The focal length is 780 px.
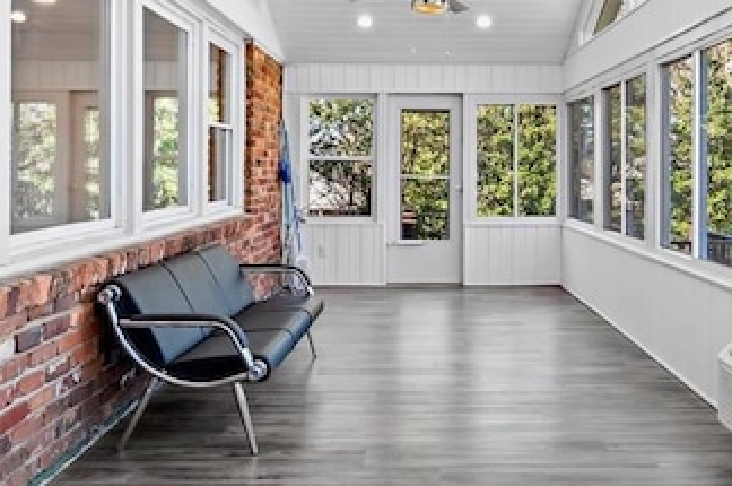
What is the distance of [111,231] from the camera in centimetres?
391

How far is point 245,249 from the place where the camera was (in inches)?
244

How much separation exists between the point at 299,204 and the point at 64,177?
4.76 meters

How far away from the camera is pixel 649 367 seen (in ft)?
15.8

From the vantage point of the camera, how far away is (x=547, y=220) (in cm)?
816

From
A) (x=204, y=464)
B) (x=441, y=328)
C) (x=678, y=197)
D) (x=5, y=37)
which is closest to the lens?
(x=5, y=37)

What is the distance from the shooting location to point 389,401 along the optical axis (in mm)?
4142

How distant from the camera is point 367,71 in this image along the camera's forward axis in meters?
8.05

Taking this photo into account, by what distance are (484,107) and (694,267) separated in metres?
4.04

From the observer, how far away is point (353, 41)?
7580mm

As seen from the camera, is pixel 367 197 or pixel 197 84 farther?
pixel 367 197

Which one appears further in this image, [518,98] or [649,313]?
[518,98]

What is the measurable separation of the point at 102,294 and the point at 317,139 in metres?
5.08

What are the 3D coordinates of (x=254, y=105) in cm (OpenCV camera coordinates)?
(-94, -117, 655)

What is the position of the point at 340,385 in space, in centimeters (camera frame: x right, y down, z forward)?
(-14, 78, 443)

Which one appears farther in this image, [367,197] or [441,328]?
[367,197]

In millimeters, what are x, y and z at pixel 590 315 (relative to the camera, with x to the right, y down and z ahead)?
(1856, 582, 6490)

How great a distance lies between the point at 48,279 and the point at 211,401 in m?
1.46

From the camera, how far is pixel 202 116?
528 cm

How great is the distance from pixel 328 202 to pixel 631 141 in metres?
3.42

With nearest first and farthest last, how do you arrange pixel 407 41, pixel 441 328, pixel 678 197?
pixel 678 197 → pixel 441 328 → pixel 407 41

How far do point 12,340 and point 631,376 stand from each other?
11.0 feet

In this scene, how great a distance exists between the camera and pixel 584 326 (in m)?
6.04
